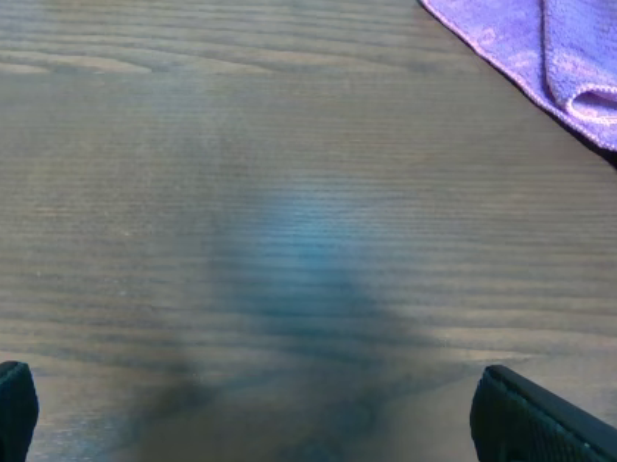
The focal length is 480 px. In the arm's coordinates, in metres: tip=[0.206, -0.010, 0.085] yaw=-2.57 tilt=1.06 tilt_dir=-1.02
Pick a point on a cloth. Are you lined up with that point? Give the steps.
Cloth: at (577, 19)
Going straight down, the gripper lands at: (235, 459)
Gap right in the picture ~ 0.218 m
Gap up in the picture ~ 0.258 m
Picture right, in the arm's axes = (cos(yaw), sin(yaw)) = (cos(-2.57), sin(-2.57)) = (-0.841, -0.541)
Picture up, in the arm's axes = (-sin(yaw), cos(yaw)) = (0.541, -0.841)
Move = gap right * picture right + gap up * picture up = 0.218 * (-0.841, -0.541) + 0.258 * (0.541, -0.841) = (-0.044, -0.335) m
Target = tip + move = (0.206, -0.010) + (-0.044, -0.335) = (0.162, -0.345) m
Length of the move = sqrt((-0.044)**2 + (-0.335)**2) = 0.338 m
Lined up (within 0.02 m)? 0.338 >= 0.02, so no
